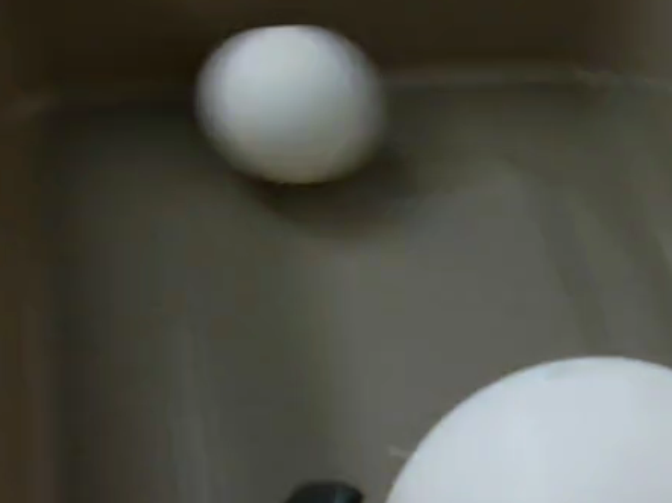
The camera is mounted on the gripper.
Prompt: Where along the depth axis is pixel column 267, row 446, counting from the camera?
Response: Looks like 313 millimetres.

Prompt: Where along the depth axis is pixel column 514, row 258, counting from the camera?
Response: Looks like 354 millimetres.

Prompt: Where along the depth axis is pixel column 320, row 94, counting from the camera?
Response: Looks like 348 millimetres.

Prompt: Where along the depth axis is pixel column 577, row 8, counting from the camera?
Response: Looks like 397 millimetres.

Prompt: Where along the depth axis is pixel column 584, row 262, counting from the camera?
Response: Looks like 354 millimetres.

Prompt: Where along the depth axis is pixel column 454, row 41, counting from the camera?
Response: Looks like 399 millimetres.

